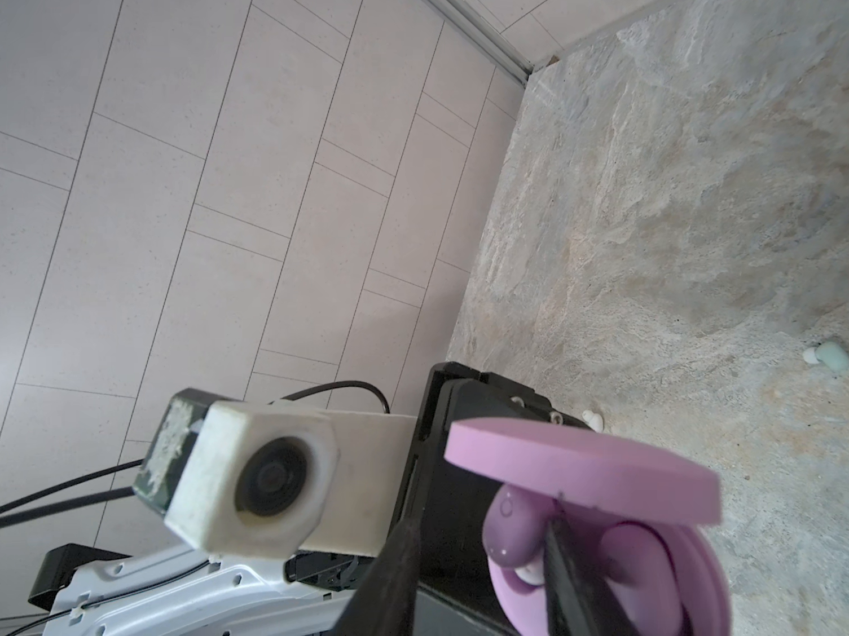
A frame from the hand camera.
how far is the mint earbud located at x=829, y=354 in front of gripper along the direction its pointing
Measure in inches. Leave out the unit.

7.1

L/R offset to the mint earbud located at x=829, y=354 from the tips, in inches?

right by 10.7

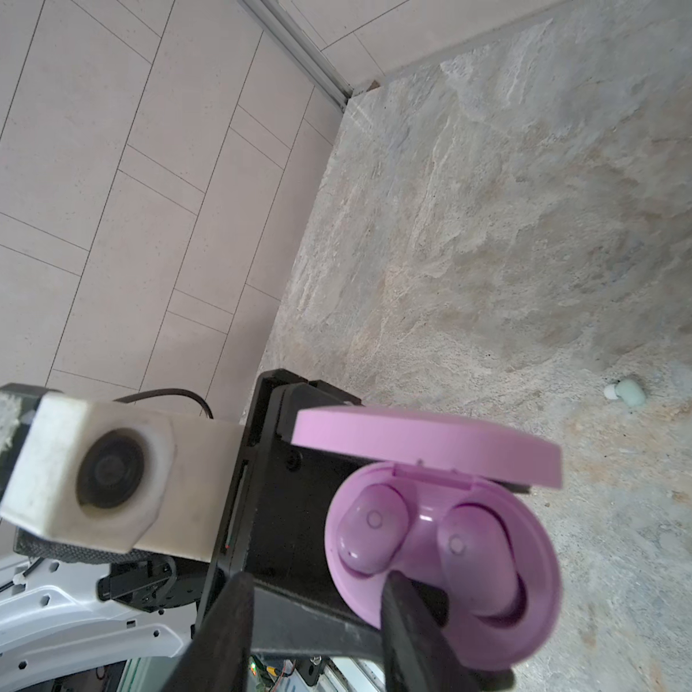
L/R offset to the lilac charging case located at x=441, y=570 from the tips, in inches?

right by 1.3

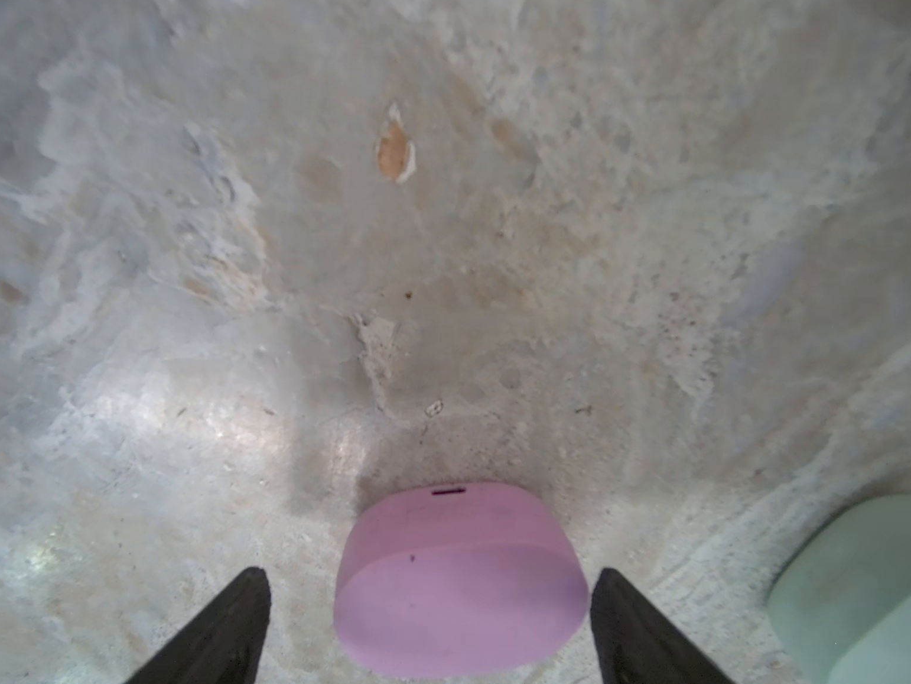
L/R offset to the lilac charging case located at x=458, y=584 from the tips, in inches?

right by 0.4

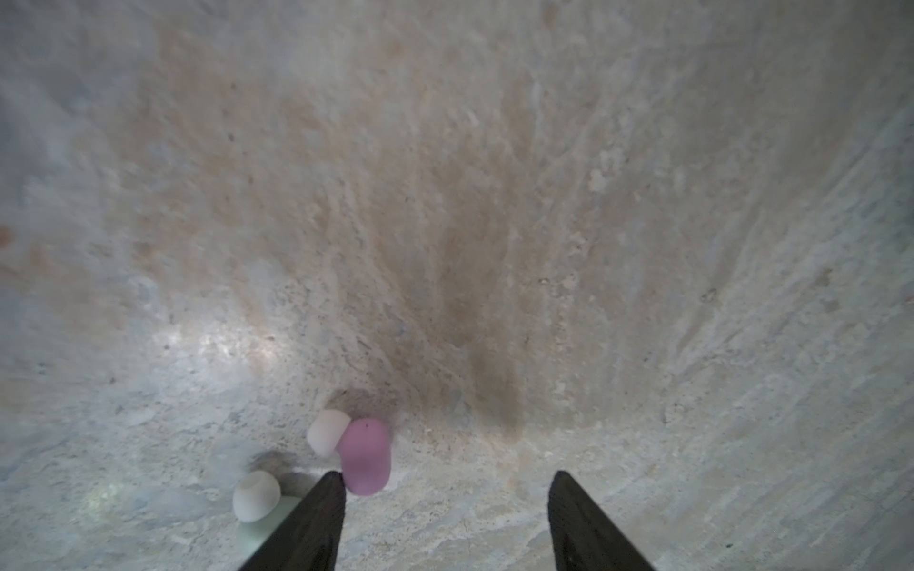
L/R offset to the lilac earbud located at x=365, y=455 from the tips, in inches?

left by 0.8

